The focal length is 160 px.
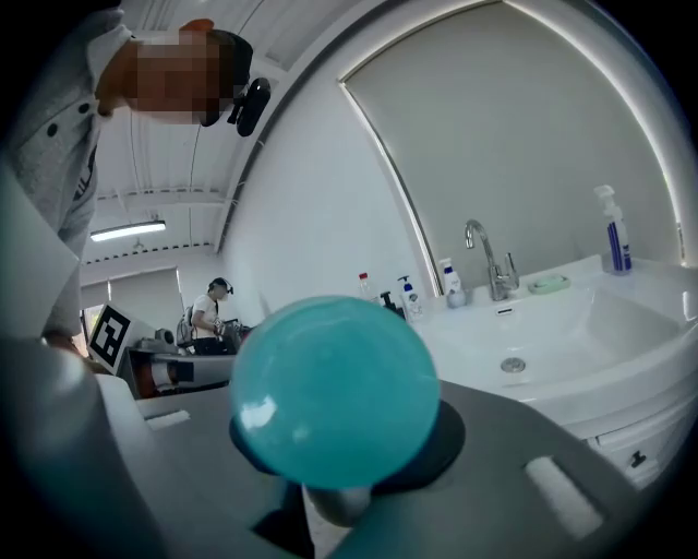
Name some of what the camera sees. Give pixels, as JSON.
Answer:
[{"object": "round teal cap", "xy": [334, 392]}]

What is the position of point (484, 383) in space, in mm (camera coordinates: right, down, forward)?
(214, 161, 193)

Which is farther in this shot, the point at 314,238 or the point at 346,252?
the point at 314,238

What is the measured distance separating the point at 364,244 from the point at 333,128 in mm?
764

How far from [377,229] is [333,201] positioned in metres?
0.335

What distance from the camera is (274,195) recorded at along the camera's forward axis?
1.259 m

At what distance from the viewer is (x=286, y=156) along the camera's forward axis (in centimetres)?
108.4

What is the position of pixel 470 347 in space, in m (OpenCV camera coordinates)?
(0.258, 0.140, 0.293)

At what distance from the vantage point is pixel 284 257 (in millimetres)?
1276

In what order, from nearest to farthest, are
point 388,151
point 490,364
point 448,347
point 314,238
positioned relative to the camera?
point 490,364 → point 448,347 → point 388,151 → point 314,238

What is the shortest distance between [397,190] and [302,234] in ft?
2.185

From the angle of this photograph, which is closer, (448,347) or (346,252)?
(448,347)

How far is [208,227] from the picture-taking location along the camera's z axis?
92.68 inches

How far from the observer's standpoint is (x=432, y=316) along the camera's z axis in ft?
1.722

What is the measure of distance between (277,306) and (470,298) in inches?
59.81

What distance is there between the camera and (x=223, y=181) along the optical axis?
1.641 meters

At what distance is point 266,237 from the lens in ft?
4.722

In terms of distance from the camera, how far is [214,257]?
2887mm
